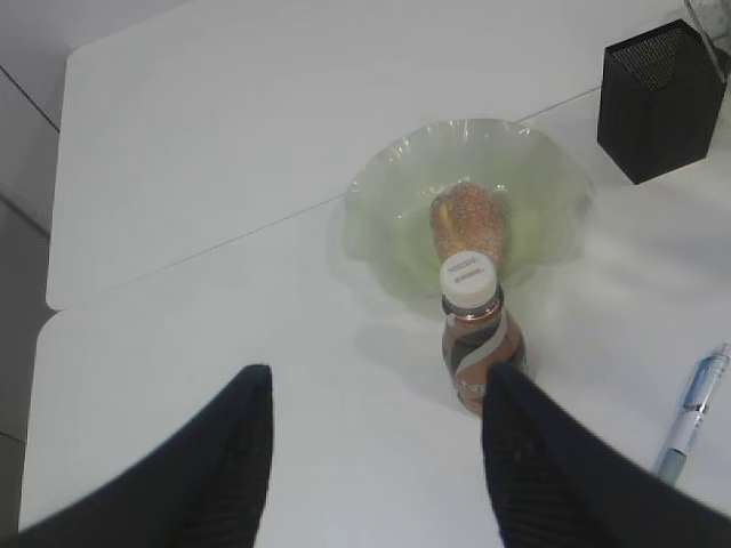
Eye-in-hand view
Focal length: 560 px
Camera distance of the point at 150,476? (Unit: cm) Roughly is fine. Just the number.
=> 8
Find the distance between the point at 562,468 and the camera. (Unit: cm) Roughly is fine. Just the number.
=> 8
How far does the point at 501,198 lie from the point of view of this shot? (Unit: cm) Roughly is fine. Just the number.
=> 55
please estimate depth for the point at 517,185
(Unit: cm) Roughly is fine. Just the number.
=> 54
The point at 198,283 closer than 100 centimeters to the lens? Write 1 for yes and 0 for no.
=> 1
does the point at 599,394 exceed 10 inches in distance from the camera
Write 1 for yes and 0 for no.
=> 1
